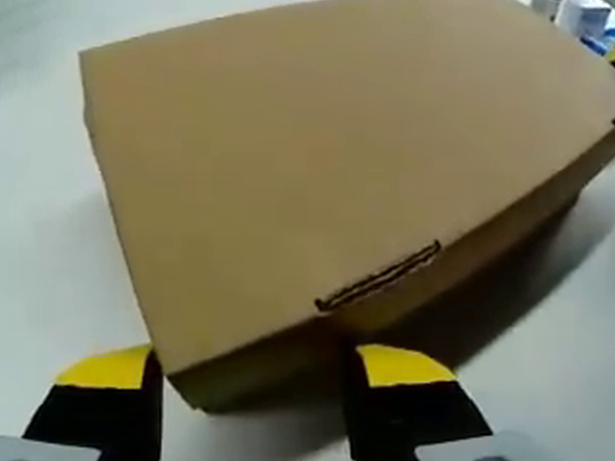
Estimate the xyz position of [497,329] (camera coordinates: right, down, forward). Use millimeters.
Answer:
(102, 56, 200)

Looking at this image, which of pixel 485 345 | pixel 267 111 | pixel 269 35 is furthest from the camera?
pixel 485 345

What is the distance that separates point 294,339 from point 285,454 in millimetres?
89

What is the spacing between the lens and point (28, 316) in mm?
175

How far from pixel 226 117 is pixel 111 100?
0.047m

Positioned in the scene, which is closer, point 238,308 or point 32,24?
point 238,308

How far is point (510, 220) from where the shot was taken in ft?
0.434

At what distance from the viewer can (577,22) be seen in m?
0.377

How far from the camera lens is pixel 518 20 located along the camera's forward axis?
8.27 inches

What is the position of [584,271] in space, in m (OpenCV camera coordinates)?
(0.182, 0.034, 0.225)

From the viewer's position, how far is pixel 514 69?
173 mm

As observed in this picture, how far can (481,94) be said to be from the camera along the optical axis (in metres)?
0.156

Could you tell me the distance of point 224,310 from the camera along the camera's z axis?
0.316 ft

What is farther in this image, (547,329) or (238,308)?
(547,329)

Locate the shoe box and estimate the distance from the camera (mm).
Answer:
[351, 162], 126 mm

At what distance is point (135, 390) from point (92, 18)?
0.420m

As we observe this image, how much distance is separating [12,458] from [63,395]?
0.026 meters

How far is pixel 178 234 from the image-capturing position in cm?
10.7
